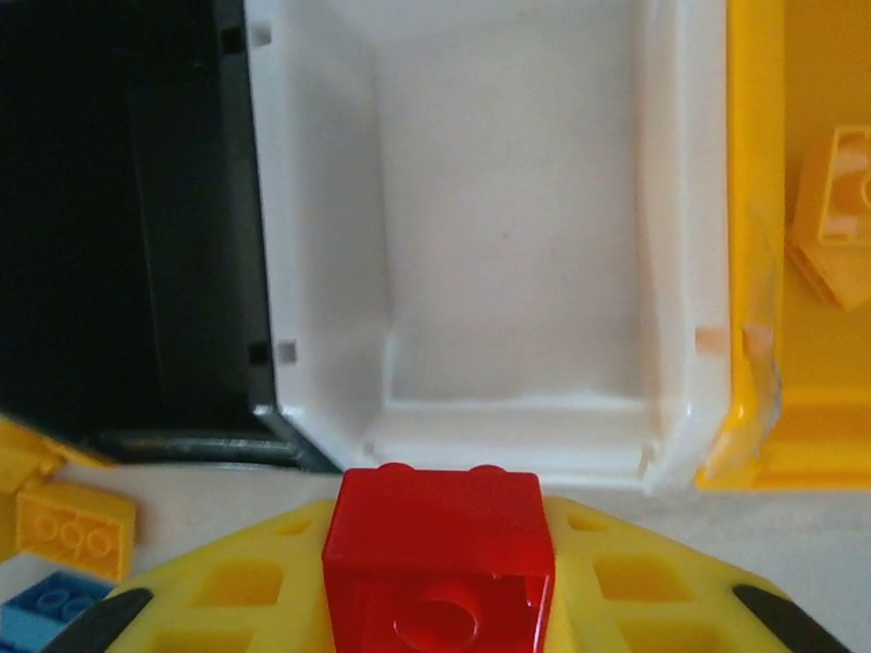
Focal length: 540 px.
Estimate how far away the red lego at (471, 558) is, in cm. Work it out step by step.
True size: about 3.0 cm
Edge pixels: (323, 558), (553, 558)
Apparent size = 553 - 323 = 230 px
Depth = focal length * true size / apparent size = 540 * 3.0 / 230 = 7.0 cm
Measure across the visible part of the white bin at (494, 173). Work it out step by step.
True size: about 12.0 cm
Edge pixels: (266, 244), (727, 244)
Apparent size = 727 - 266 = 461 px
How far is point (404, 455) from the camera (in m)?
0.187
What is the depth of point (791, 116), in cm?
18.1
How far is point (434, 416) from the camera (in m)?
0.205
